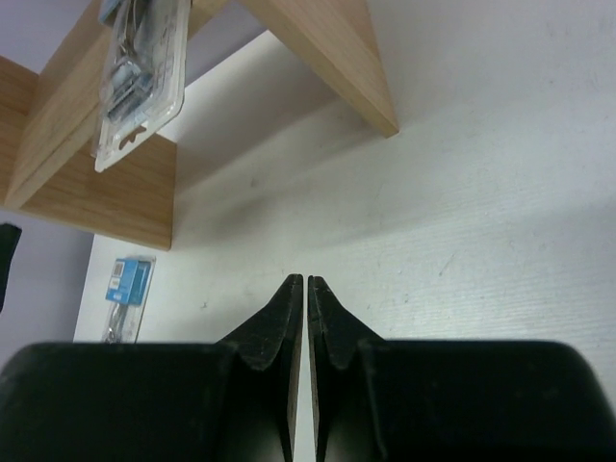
1. Say which is nearer to the lens: the surface at (493,138) or the surface at (413,107). Tell me briefly.
Looks like the surface at (493,138).
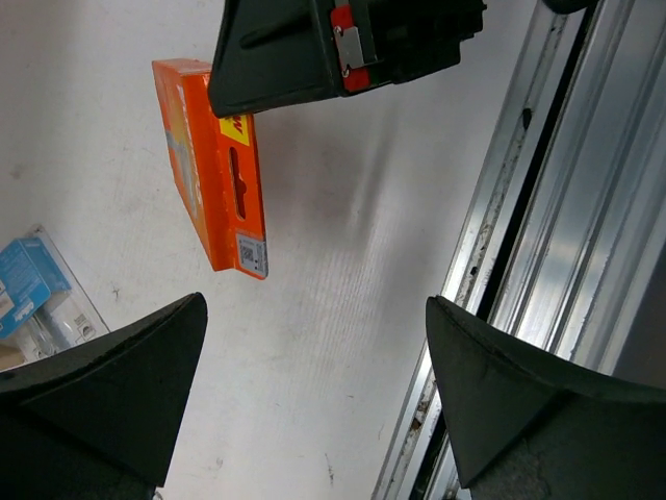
2. Say which is nearer to the lens: the surface at (429,424) or the surface at (141,472). Tell me briefly.
Looks like the surface at (141,472).
